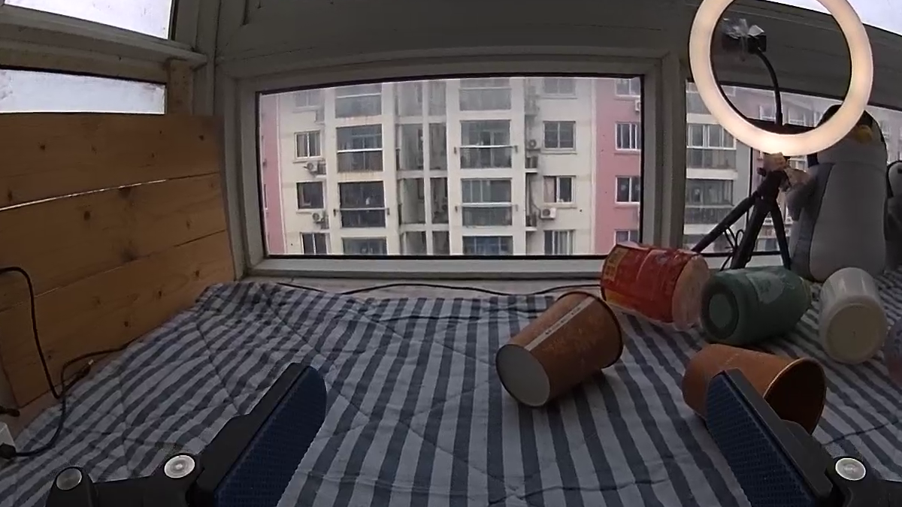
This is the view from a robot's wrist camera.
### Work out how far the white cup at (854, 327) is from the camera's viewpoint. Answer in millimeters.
I'd say 338mm.

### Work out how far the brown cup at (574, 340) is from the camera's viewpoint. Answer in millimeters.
I'd say 335mm.

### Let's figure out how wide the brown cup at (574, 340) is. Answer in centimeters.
Around 5.9cm across.

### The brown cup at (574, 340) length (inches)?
It's 4.1in long.

